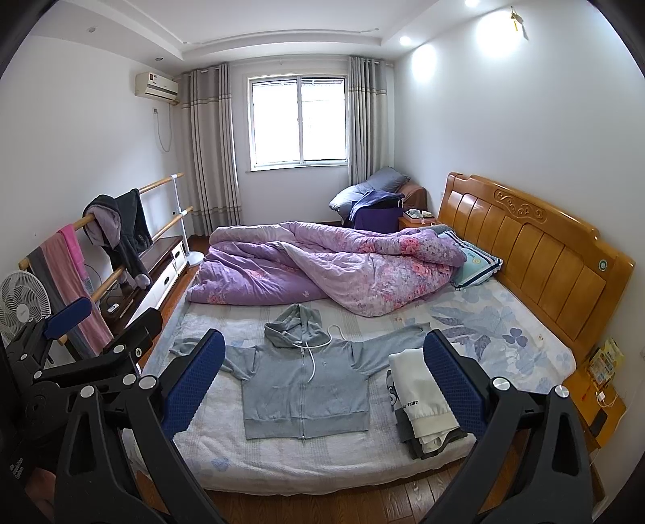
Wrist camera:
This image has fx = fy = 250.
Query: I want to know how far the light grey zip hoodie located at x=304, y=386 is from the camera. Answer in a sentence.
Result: The light grey zip hoodie located at x=304, y=386 appears at a camera distance of 88 cm.
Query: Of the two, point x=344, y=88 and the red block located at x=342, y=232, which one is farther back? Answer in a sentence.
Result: I can't find the red block in this picture.
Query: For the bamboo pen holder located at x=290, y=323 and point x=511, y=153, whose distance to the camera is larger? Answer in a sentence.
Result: I can't spot any bamboo pen holder.
